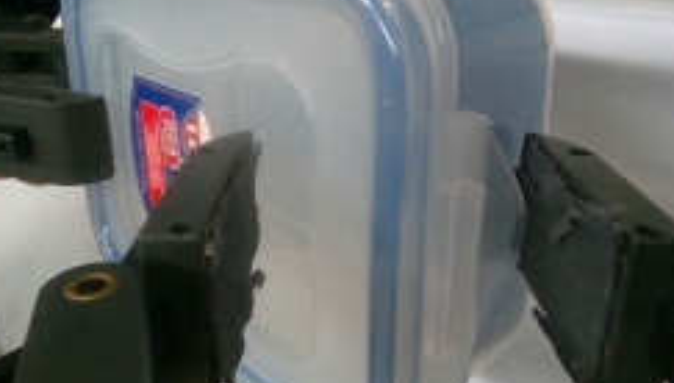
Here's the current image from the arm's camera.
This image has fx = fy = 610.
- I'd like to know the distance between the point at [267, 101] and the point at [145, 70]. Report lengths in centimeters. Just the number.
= 5.6
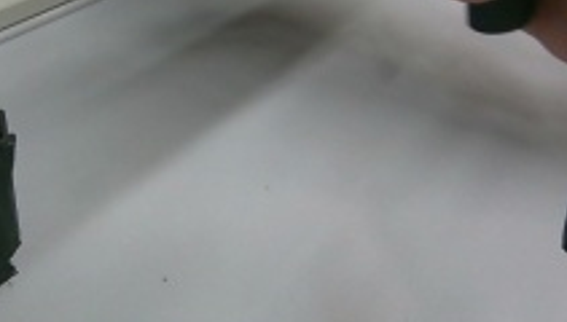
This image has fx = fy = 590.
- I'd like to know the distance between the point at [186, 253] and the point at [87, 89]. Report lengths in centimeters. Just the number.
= 7.8
